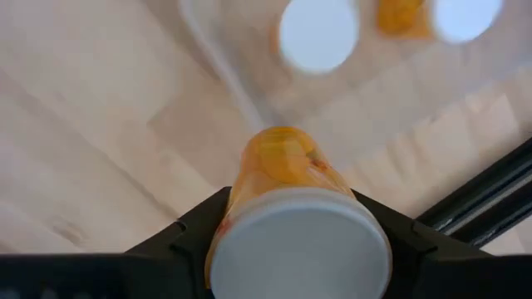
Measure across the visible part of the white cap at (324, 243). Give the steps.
True span ≈ 4.1 cm
Edges: (219, 243), (387, 243)
Span in pixels = 387 - 219 = 168 px
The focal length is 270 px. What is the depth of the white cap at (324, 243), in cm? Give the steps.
Distance = focal length × true span / span in pixels = 270 × 4.1 / 168 = 6.6 cm
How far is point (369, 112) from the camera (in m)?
0.246
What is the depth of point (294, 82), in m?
0.228
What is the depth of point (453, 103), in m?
0.254
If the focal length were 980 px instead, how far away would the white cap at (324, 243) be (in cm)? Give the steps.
Distance = focal length × true span / span in pixels = 980 × 4.1 / 168 = 23.9 cm
